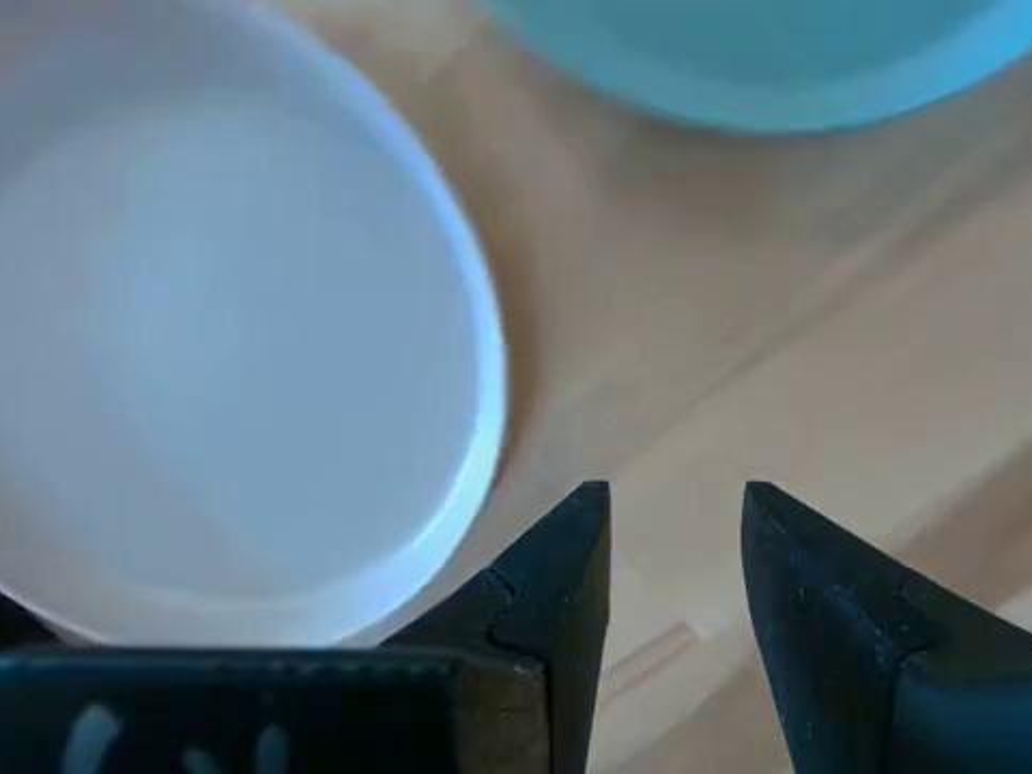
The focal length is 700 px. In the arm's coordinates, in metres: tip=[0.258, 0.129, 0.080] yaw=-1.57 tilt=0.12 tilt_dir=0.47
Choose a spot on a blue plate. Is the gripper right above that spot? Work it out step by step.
Blue plate: pixel (790, 44)
Where the gripper would land: (676, 383)
Gap right in the image ≈ 0.027 m
Gap up in the image ≈ 0.088 m
Image right, in the arm's axes = (cos(yaw), sin(yaw)) = (cos(-1.57), sin(-1.57)) = (0.001, -1.000)
Image up, in the arm's axes = (-sin(yaw), cos(yaw)) = (1.000, 0.001)
Move = gap right × image right + gap up × image up = 0.027 × (0.001, -1.000) + 0.088 × (1.000, 0.001) = (0.088, -0.027) m
New position = tip + move = (0.258, 0.129) + (0.088, -0.027) = (0.346, 0.102) m
Length of the move = √(0.088² + (-0.027)²) = 0.092 m
Lined up (within 0.02 m)? 0.092 ≥ 0.02, so no
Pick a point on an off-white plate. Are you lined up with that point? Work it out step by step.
Off-white plate: pixel (188, 366)
Where the gripper would land: (676, 383)
Gap right in the image ≈ -0.144 m
Gap up in the image ≈ 0.005 m
Image right, in the arm's axes = (cos(yaw), sin(yaw)) = (cos(-1.57), sin(-1.57)) = (0.001, -1.000)
Image up, in the arm's axes = (-sin(yaw), cos(yaw)) = (1.000, 0.001)
Move = gap right × image right + gap up × image up = -0.144 × (0.001, -1.000) + 0.005 × (1.000, 0.001) = (0.005, 0.144) m
New position = tip + move = (0.258, 0.129) + (0.005, 0.144) = (0.263, 0.273) m
Length of the move = √(0.005² + 0.144²) = 0.144 m
Lined up (within 0.02 m)? 0.144 ≥ 0.02, so no
